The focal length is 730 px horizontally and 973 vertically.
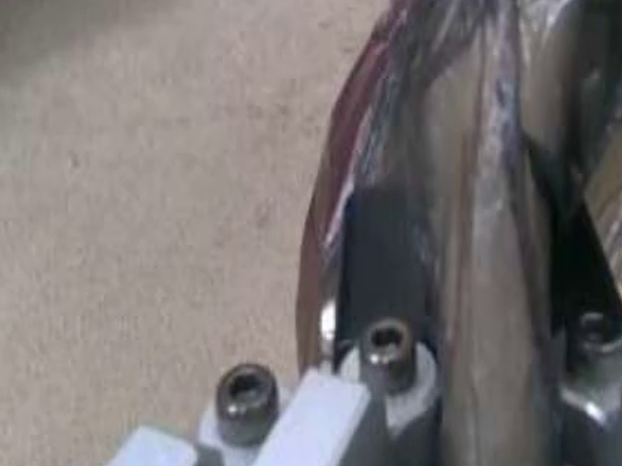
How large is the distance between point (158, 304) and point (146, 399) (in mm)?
38

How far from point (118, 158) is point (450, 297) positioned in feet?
1.086

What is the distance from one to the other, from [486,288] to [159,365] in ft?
0.920

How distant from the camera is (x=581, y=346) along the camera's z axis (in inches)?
4.08

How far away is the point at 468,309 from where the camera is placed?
0.342 ft

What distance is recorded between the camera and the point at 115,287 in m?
0.379

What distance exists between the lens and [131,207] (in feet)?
1.306

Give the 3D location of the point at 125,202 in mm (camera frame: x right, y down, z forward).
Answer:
(-98, -13, 400)

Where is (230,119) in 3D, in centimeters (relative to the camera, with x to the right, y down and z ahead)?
(-4.5, -5.0, 42.5)

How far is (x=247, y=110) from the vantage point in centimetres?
42.7

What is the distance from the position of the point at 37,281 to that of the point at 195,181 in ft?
0.284

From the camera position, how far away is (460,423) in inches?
3.93

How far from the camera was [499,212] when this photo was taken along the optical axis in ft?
0.346

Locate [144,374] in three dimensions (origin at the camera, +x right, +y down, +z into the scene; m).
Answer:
(-0.078, 0.050, 0.361)

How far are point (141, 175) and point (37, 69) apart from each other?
0.086 m

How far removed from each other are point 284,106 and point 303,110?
0.012 meters

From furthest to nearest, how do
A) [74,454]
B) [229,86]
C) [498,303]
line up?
[229,86], [74,454], [498,303]

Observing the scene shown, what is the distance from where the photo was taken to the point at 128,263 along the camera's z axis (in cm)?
38.5

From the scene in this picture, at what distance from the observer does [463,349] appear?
103mm

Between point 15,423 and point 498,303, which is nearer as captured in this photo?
point 498,303

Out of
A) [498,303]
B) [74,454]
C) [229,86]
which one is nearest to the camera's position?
[498,303]

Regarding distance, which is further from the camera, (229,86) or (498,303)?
(229,86)

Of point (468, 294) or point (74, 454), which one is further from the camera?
point (74, 454)
